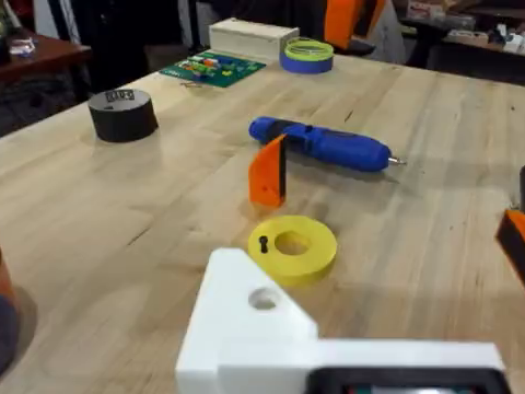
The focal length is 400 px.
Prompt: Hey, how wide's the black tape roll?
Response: 0.083 metres

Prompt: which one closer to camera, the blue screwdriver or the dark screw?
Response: The dark screw

